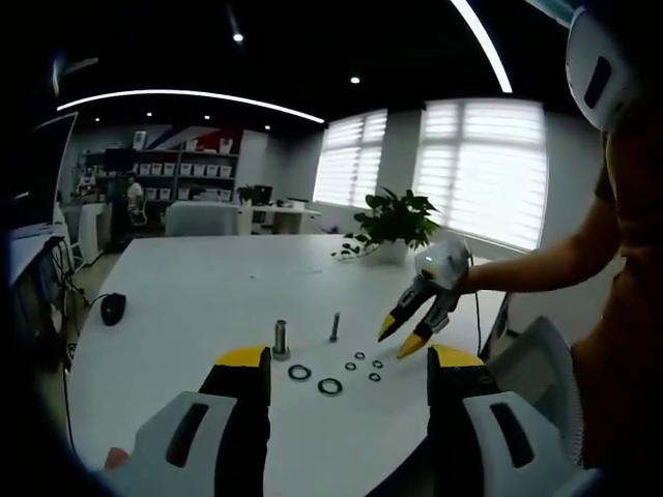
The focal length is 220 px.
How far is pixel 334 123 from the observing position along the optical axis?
13.563ft

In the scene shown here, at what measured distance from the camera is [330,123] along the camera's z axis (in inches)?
165.81

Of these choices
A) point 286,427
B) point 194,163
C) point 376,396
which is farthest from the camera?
point 194,163

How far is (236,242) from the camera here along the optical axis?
96.1 centimetres

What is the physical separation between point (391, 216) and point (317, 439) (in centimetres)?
94.6

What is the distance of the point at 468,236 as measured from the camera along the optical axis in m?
2.18

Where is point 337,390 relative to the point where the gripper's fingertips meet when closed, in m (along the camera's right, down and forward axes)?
(-0.009, 0.137, 0.156)

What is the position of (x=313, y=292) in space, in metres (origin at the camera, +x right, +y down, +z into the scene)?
(-0.076, 0.105, 0.596)

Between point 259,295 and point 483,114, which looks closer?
point 259,295

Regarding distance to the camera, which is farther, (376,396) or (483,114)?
(483,114)

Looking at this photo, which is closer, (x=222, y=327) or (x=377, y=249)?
(x=222, y=327)

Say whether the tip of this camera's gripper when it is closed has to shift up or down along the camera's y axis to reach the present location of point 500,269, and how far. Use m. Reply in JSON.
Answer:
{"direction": "up", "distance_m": 0.033}

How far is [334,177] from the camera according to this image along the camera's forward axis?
414.0 cm

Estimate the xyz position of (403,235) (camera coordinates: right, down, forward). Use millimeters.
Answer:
(298, -90, 1021)

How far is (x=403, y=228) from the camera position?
1.01 m

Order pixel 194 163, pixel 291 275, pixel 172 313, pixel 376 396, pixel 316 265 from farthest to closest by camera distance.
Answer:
1. pixel 194 163
2. pixel 316 265
3. pixel 291 275
4. pixel 172 313
5. pixel 376 396

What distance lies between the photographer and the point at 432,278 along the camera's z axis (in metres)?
0.29

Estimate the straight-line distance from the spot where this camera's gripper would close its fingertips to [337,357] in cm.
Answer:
26.1

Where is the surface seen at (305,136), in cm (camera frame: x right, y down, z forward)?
(-89.3, -293.7, 485.6)

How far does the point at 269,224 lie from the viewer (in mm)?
3327

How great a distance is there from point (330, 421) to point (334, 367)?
4.35 inches

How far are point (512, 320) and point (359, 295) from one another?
2051 millimetres

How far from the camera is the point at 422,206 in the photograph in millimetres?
990

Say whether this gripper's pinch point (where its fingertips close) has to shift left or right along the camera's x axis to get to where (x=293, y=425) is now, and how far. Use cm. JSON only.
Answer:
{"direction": "left", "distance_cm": 6.0}

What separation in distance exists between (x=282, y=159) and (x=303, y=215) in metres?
3.12

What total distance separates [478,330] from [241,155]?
5.68m

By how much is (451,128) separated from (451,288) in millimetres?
2892
